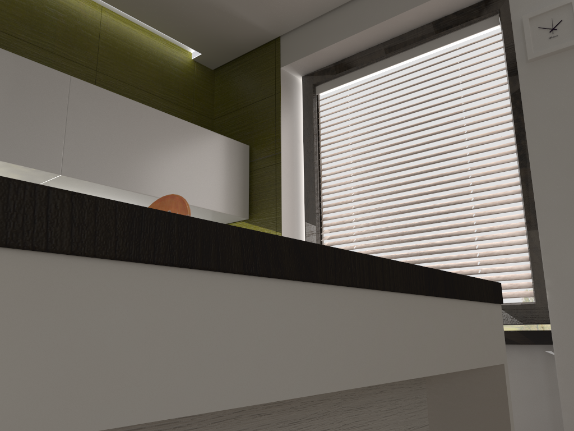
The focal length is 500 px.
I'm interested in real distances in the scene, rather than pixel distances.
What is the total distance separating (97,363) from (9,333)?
0.25 feet

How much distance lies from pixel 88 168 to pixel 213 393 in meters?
1.76

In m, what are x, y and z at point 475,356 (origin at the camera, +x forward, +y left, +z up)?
(1.06, -0.40, -0.30)

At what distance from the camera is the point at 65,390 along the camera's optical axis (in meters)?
0.39

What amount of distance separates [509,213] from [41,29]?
12032 mm

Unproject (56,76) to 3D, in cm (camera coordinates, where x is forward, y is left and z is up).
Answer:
(201, 93, 56)

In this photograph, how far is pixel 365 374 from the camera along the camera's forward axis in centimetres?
73

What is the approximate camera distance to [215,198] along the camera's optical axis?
2.58m

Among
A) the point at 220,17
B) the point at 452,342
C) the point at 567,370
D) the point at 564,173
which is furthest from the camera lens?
the point at 220,17

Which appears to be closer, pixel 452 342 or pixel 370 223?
pixel 452 342

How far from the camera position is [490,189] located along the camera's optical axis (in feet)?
6.96

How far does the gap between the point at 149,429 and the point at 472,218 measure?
12.4 m

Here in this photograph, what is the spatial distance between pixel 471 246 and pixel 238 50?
1769 millimetres

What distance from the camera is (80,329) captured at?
1.35 feet

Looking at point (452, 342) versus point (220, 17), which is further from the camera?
point (220, 17)

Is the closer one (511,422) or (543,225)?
(511,422)

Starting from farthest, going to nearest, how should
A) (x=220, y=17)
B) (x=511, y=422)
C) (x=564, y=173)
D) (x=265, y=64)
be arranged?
1. (x=265, y=64)
2. (x=220, y=17)
3. (x=564, y=173)
4. (x=511, y=422)

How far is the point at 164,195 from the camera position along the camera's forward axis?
2334 mm

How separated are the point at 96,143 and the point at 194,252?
1776mm

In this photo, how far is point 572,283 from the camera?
1604 millimetres

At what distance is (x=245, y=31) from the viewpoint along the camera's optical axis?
9.17 ft

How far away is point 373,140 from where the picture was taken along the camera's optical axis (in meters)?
12.1

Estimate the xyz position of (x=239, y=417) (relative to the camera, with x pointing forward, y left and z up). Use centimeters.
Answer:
(80, 8, -32)
